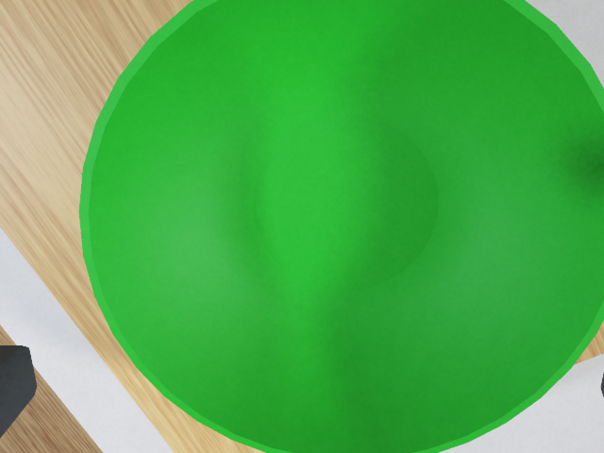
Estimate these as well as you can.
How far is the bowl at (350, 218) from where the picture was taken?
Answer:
That's 8.3 in.
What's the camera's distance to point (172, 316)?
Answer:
Maybe 7.9 in.
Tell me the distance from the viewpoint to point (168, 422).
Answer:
Roughly 10.1 in.
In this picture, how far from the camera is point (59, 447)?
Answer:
Maybe 55.7 in.
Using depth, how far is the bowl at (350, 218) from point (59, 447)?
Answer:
Estimated: 58.8 in.
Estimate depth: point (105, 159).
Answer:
Estimated at 6.5 in.
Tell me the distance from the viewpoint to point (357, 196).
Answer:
That's 8.2 in.
